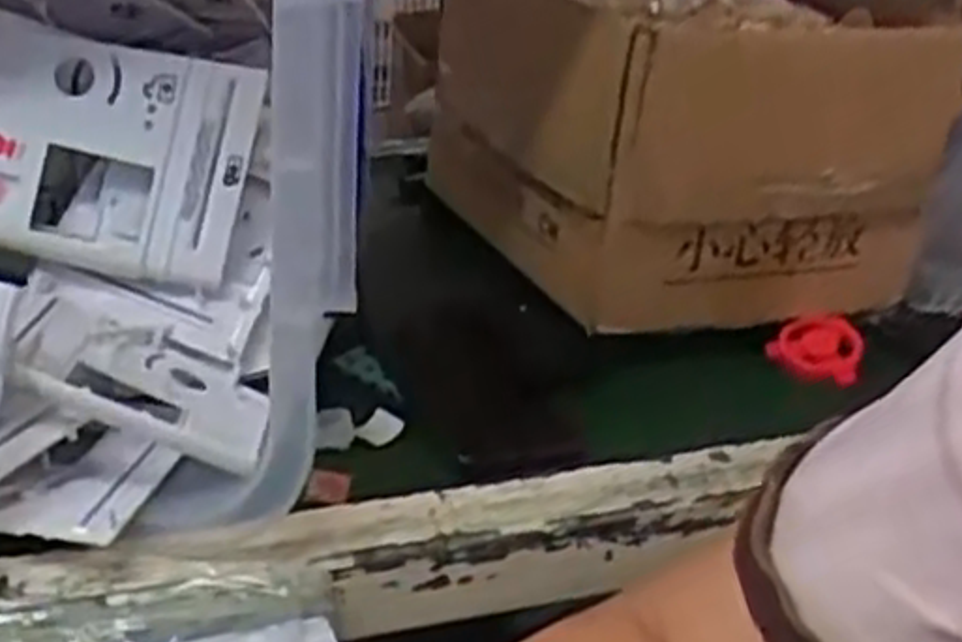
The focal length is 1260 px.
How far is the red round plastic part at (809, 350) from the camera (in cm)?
76.8
